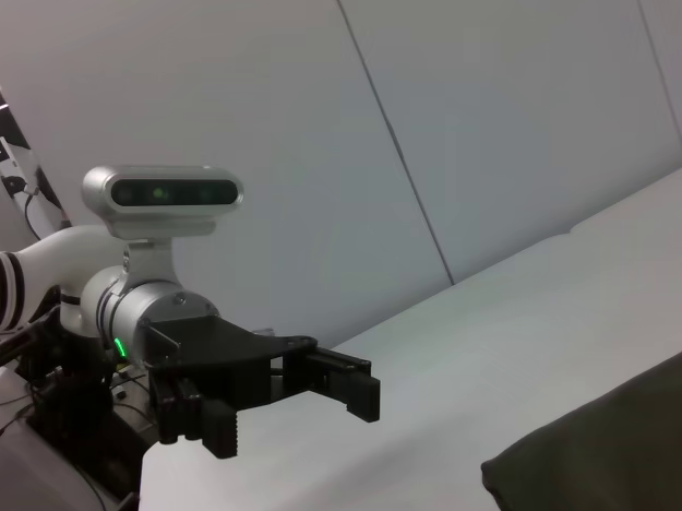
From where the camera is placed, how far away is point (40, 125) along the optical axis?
2.514 ft

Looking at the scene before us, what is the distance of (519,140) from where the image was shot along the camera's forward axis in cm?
89.5

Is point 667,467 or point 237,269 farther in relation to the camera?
point 237,269

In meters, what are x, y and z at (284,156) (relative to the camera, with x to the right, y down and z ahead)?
(-0.072, -0.125, 0.834)

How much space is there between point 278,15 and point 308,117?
12.4 centimetres

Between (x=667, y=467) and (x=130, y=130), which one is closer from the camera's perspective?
(x=667, y=467)

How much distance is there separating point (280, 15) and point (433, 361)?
45.1cm

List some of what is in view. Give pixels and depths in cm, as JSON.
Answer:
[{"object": "shirt", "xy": [602, 452], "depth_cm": 41.9}]

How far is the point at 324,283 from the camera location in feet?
2.849

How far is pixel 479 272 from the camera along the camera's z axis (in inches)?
34.48

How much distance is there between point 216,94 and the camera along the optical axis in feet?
2.644

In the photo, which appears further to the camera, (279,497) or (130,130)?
(130,130)

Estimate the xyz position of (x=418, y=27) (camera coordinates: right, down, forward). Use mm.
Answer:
(98, -289, 843)

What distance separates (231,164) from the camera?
0.822 meters

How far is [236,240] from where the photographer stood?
837 millimetres

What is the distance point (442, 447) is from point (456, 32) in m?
0.554

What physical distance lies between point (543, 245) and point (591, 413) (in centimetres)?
44.7

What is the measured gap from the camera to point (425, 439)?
54.3 centimetres
